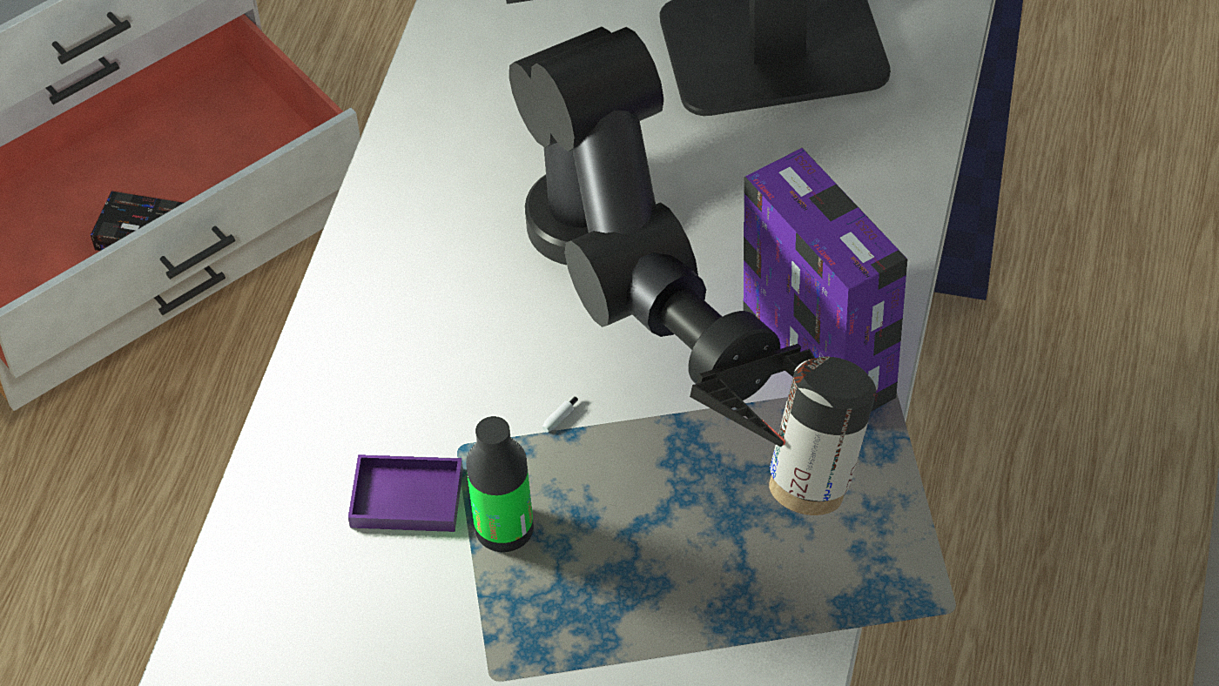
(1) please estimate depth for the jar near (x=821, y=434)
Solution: Maybe 2.15 meters.
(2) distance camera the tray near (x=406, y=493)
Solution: 2.38 meters from the camera.
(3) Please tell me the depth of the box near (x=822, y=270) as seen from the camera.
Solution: Close to 2.28 meters.
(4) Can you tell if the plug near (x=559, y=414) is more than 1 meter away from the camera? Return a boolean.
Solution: true
